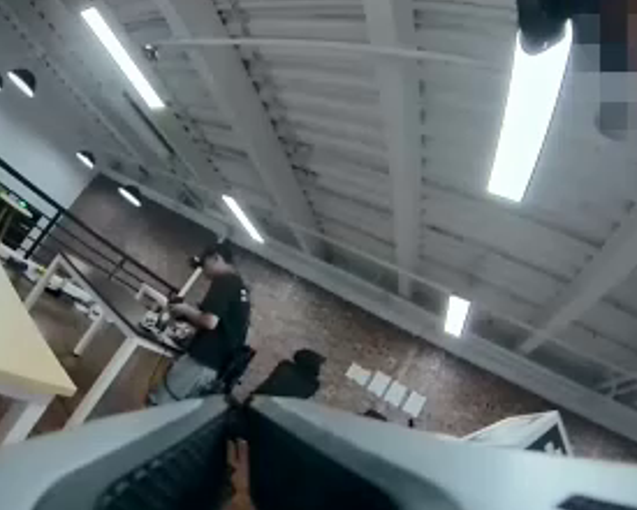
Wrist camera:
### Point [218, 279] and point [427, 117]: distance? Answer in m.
Roughly 1.834 m in a straight line.

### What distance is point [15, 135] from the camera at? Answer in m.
Around 3.959 m.

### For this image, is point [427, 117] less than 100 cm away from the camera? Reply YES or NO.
NO

